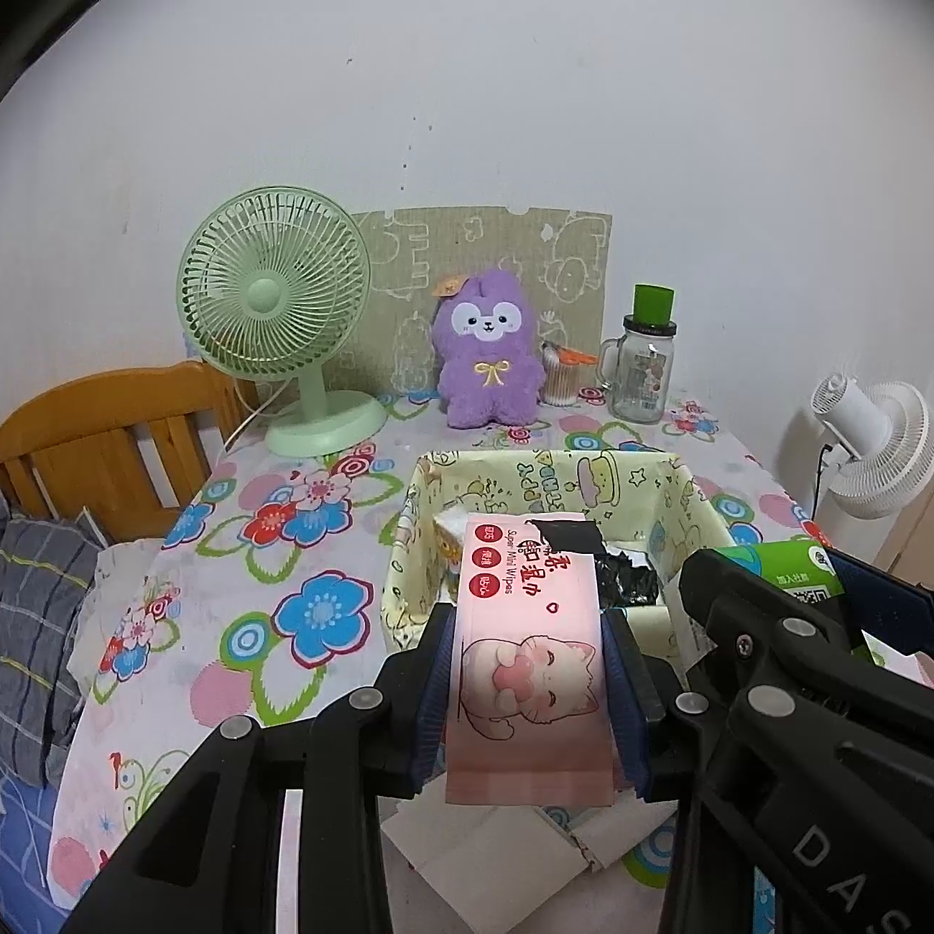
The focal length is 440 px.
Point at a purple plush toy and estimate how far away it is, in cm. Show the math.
Position in the image: (482, 329)
Endpoints: (440, 355), (533, 343)
Size in the image = √((533 − 440)² + (355 − 343)²) = 94 px
Actual size ≈ 12.2 cm
Depth = focal length × actual size ÷ size in the image = 440 × 12.2 ÷ 94 = 57.1 cm
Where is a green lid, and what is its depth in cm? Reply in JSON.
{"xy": [654, 299], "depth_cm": 50.4}
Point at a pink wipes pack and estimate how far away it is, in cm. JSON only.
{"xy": [526, 734], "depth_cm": 9.5}
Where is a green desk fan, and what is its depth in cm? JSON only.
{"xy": [274, 274], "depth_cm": 33.4}
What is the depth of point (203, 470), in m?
0.641
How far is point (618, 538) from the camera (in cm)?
35.6
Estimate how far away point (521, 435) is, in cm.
55.0
